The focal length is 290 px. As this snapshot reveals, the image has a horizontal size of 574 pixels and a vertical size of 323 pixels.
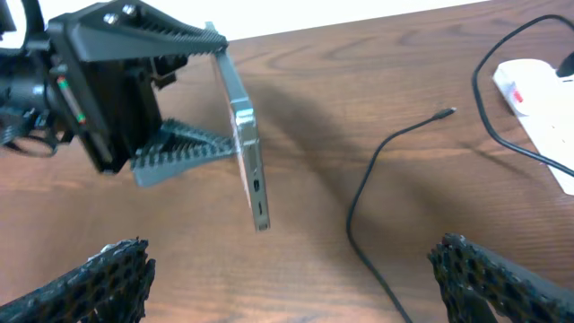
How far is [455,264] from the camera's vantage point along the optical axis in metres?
0.085

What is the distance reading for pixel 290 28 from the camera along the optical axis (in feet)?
1.974

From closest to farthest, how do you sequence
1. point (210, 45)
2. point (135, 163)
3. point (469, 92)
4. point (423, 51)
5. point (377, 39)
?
point (210, 45) < point (135, 163) < point (469, 92) < point (423, 51) < point (377, 39)

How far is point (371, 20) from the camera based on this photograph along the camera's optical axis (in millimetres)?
576

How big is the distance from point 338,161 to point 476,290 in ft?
1.076

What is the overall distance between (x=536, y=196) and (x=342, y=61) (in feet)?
1.128

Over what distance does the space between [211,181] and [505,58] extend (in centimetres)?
49.4

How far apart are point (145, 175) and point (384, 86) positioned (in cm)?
38.6

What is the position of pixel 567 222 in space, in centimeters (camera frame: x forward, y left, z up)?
(30.7, -30.0, -6.6)

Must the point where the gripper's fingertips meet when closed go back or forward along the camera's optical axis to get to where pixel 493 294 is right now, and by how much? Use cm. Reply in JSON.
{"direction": "back", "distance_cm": 2.5}

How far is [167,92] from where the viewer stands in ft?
1.847

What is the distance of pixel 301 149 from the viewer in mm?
427

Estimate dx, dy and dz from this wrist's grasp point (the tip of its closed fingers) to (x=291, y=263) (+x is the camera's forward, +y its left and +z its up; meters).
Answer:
(0.241, -0.009, -0.084)

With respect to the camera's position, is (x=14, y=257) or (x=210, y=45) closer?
(x=210, y=45)

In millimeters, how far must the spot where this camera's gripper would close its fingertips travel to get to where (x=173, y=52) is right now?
137

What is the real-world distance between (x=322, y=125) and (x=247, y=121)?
335mm

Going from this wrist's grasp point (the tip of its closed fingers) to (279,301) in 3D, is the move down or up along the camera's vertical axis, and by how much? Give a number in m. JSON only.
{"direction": "down", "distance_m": 0.119}

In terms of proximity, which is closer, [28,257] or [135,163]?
[135,163]

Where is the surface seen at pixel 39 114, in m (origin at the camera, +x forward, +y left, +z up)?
(0.188, 0.160, 0.030)

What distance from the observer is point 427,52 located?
1.623 feet

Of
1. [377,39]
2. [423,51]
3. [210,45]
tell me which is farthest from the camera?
[377,39]

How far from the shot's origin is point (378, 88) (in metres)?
0.468

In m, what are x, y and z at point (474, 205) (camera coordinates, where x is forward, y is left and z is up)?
(0.334, -0.220, -0.053)

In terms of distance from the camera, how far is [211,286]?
33.9cm

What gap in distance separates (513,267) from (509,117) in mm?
419

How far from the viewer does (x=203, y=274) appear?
13.71 inches

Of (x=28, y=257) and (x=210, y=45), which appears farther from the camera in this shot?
(x=28, y=257)
